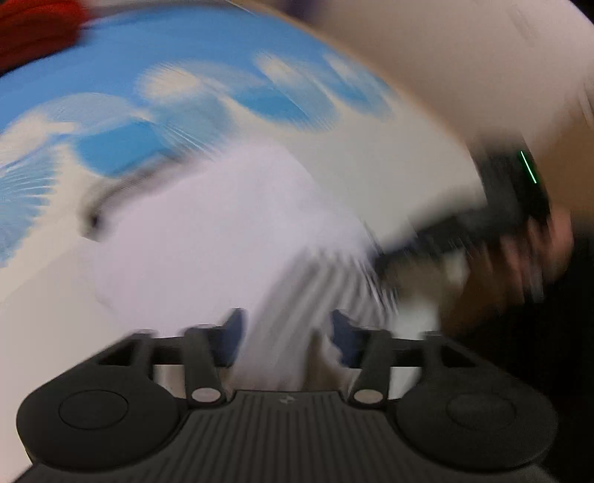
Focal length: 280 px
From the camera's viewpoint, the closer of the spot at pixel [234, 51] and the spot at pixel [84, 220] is the spot at pixel [84, 220].
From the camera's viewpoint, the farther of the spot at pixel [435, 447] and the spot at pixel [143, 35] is the spot at pixel [143, 35].
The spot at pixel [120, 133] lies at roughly 30 cm from the camera.
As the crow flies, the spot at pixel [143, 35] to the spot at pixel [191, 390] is 82 cm.
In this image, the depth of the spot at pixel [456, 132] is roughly 102 cm.
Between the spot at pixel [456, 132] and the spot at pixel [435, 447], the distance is 135 cm.
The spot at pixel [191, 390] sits 6 cm from the camera.
